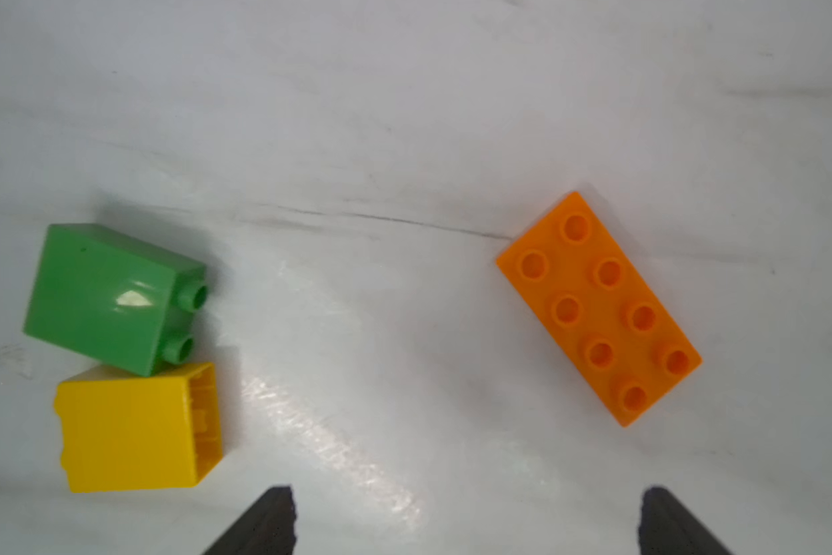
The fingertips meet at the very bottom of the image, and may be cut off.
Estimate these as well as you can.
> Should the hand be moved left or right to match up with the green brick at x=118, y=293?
Left.
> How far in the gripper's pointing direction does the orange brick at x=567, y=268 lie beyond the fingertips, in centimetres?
5.8 centimetres more.
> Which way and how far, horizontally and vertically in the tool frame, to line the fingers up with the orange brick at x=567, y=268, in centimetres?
Move the gripper 3.0 centimetres to the right and 2.7 centimetres up.
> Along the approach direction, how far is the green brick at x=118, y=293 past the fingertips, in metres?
The green brick at x=118, y=293: 0.049 metres.
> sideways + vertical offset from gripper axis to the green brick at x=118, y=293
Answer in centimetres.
Aligning the claw with the green brick at x=118, y=293 in the gripper's frame takes 10.1 centimetres to the left and 2.4 centimetres up.
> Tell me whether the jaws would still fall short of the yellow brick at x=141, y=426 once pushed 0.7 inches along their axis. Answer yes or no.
yes
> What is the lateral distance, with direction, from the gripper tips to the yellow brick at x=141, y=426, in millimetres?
96 millimetres to the left.
